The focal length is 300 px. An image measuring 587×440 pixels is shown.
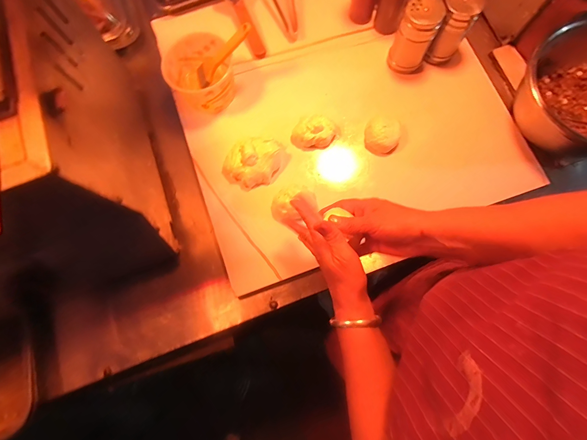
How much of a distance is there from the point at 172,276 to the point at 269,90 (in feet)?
1.30

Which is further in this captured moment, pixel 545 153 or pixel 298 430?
pixel 298 430

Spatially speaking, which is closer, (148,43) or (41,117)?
(41,117)

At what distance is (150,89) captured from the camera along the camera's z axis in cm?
61.5

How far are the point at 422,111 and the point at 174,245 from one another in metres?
0.51

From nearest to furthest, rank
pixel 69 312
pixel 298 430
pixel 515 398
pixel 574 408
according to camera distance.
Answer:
pixel 574 408, pixel 515 398, pixel 69 312, pixel 298 430

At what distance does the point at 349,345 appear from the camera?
0.33 meters

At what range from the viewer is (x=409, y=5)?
46.2cm

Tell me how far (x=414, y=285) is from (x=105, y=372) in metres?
0.50

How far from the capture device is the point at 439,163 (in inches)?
21.52

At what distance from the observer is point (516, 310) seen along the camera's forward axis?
22.3cm

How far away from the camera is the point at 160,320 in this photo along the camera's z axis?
0.50m

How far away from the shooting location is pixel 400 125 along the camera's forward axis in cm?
51.8

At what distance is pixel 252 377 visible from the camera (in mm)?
1162

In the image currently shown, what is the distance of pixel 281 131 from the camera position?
23.28 inches

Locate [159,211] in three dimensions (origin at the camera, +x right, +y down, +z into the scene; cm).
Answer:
(-21.6, -1.4, 47.7)

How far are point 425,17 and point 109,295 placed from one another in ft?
2.25

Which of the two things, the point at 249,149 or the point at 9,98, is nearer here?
the point at 9,98

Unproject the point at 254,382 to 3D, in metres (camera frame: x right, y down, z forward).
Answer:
(-0.153, 0.636, 1.158)

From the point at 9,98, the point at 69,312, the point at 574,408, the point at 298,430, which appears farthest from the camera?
the point at 298,430

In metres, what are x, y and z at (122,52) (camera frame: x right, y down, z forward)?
(-0.336, -0.329, 0.583)

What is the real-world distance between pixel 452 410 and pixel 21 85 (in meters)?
0.46

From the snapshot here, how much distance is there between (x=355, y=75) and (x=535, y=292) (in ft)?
1.63
